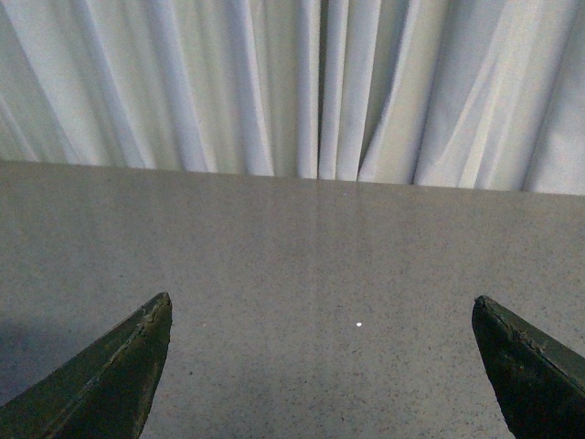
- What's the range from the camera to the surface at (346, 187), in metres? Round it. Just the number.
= 0.67
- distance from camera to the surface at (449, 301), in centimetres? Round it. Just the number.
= 42
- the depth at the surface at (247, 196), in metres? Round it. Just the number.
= 0.66
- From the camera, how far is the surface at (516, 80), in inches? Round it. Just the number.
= 21
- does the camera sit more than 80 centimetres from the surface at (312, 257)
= No.
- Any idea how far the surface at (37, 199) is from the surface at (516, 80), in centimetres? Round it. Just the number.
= 83
